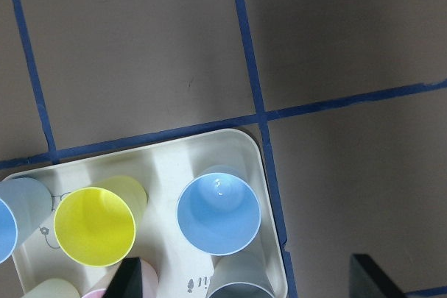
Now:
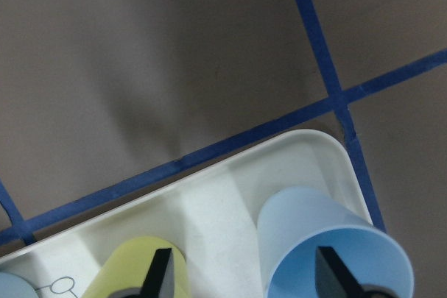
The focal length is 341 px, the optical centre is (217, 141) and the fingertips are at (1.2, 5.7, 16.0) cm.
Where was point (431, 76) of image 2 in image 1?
[322, 114]
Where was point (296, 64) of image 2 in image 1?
[239, 89]
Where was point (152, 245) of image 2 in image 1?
[128, 183]
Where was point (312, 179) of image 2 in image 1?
[238, 164]
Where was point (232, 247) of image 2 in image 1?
[178, 197]
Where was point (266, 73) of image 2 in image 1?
[219, 91]
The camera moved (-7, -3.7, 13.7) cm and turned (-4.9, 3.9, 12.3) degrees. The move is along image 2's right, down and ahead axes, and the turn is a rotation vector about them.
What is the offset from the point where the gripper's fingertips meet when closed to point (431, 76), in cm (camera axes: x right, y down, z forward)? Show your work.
Same point in image 1: (322, 114)
Lens distortion: small
Corrected for the turn = (322, 114) rotated by (4.9, -3.9, -12.3) degrees = (287, 66)
Shift in x = 287 - 431 = -144 px
Pixels from centre = 287 - 217 = 70 px
Depth = (focal length × move right - pixels from centre × move ahead) / shift = (341 × (-7) - 70 × 13.7) / (-144) = (-2387 - 959) / (-144) = -3346 / (-144) = 23.2 cm
Right of the camera = (x - centre x) × depth / focal length = (431 - 217) × 23.2 / 341 = 14.6 cm
Down from the camera = (y - centre y) × depth / focal length = (76 - 141) × 23.2 / 341 = -4.4 cm
From the fingertips = (right, down, depth) - fingertips = (14.6, -4.4, 23.2) - (1.2, 5.7, 16.0) = (13.4, -10.1, 7.2) cm
If I closed now, would that point be between the fingertips? no
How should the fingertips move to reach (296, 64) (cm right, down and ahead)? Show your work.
Same point in image 1: (239, 89)
Lens distortion: small
Corrected for the turn = (239, 89) rotated by (4.9, -3.9, -12.3) degrees = (201, 58)
Shift in x = 201 - 296 = -95 px
Pixels from centre = 201 - 217 = -16 px
Depth = (focal length × move right - pixels from centre × move ahead) / shift = (341 × (-7) - (-16) × 13.7) / (-95) = (-2387 - (-219.2)) / (-95) = -2167.8 / (-95) = 22.8 cm
Right of the camera = (x - centre x) × depth / focal length = (296 - 217) × 22.8 / 341 = 5.3 cm
Down from the camera = (y - centre y) × depth / focal length = (64 - 141) × 22.8 / 341 = -5.1 cm
From the fingertips = (right, down, depth) - fingertips = (5.3, -5.1, 22.8) - (1.2, 5.7, 16.0) = (4.1, -10.8, 6.8) cm
If I closed now, would that point be between the fingertips? no
